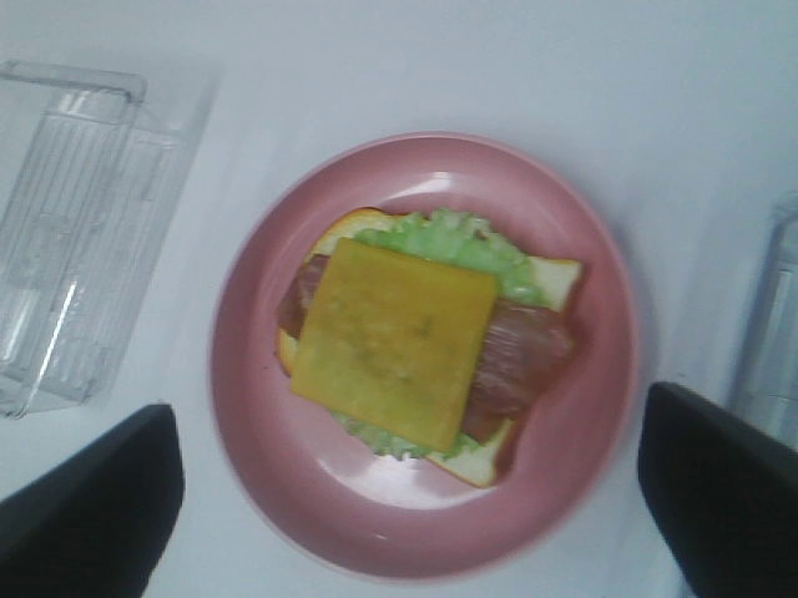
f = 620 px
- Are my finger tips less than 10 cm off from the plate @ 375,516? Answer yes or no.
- No
